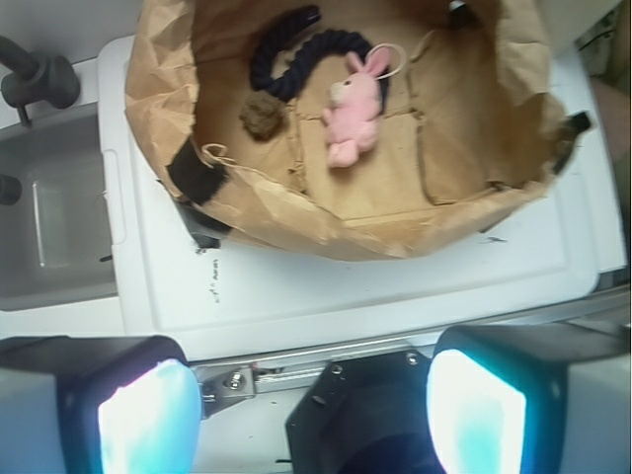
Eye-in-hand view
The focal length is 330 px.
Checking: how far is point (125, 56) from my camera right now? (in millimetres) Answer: Around 281 mm.
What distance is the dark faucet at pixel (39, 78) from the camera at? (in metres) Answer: The dark faucet at pixel (39, 78) sits about 0.259 m away.
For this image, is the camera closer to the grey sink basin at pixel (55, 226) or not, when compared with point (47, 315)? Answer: No.
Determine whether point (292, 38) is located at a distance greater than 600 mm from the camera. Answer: No.
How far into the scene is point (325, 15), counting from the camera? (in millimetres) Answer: Estimated at 266 mm.
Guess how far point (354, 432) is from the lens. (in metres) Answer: Estimated at 0.203 m.
